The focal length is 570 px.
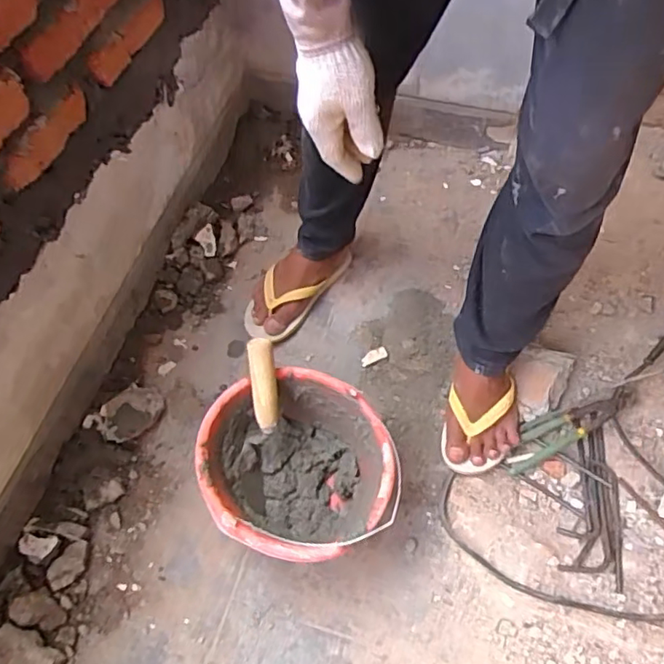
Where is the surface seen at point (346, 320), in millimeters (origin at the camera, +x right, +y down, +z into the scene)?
(26, -20, 1014)

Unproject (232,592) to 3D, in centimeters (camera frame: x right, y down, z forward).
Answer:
(-13.8, 36.2, 79.4)

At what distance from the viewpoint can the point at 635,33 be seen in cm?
46.0

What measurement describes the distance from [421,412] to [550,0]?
596 millimetres

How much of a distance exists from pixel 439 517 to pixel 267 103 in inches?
37.21

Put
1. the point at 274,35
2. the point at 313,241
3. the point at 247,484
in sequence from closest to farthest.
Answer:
the point at 247,484, the point at 313,241, the point at 274,35

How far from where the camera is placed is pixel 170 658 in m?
0.75

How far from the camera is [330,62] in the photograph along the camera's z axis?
1.692 feet

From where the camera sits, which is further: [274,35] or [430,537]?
[274,35]

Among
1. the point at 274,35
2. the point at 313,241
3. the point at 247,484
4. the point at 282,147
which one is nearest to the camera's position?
the point at 247,484

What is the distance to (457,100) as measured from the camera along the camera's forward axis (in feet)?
3.69

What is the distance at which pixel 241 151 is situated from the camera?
125.6 centimetres

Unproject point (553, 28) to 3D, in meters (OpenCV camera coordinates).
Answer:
(0.188, -0.257, 0.484)

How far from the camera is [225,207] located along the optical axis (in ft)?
3.80

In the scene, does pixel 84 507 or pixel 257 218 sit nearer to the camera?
pixel 84 507

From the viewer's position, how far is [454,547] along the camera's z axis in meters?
0.80

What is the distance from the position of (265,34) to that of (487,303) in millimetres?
711

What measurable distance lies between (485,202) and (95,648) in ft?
3.32

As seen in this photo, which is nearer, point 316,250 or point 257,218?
point 316,250

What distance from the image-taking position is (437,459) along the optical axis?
869mm

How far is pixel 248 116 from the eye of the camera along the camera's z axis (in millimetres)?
1281

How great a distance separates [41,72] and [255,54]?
553 mm

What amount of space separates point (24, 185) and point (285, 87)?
0.70 meters
